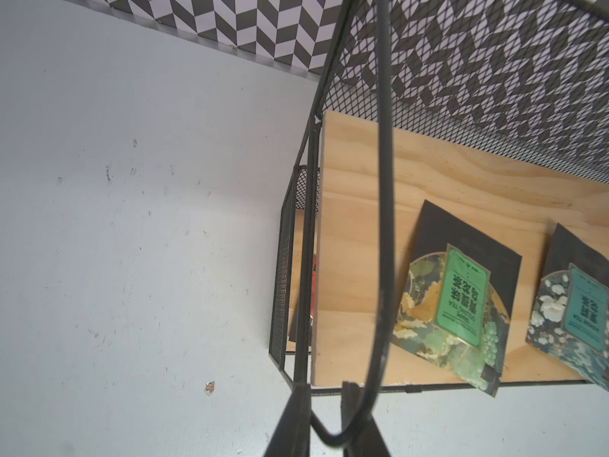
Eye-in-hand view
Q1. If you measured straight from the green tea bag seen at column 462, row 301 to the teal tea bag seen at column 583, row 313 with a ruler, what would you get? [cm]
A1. 11 cm

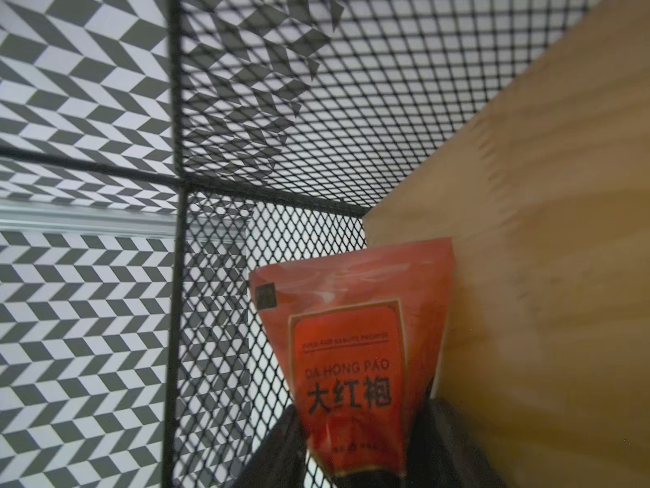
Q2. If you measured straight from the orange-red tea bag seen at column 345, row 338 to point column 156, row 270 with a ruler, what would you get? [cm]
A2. 49 cm

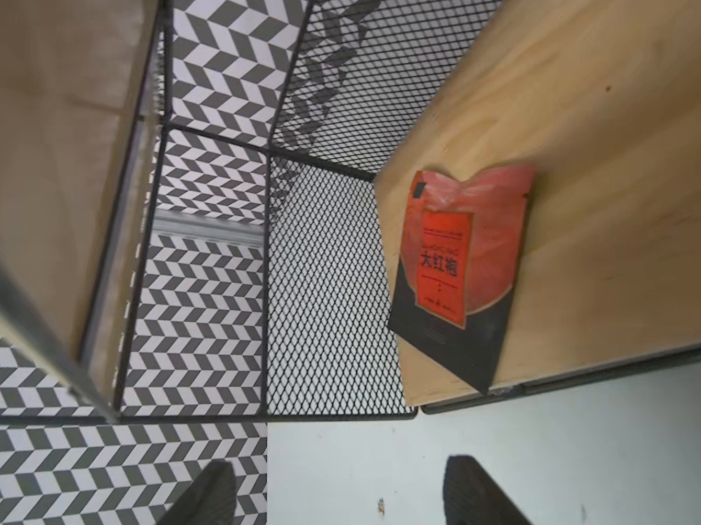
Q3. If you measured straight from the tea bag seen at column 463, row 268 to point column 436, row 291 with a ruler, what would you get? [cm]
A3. 2 cm

